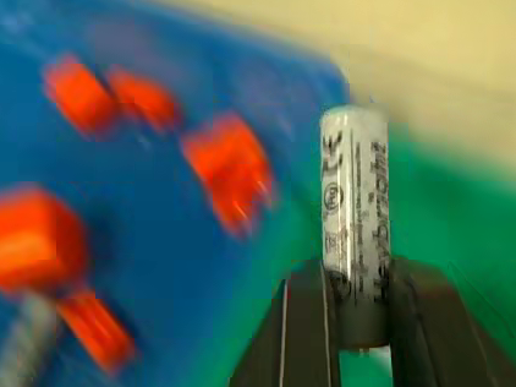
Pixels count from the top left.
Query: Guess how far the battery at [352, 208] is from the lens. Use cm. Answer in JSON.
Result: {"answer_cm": 9}
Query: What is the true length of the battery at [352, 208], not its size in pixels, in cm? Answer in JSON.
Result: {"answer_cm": 5}
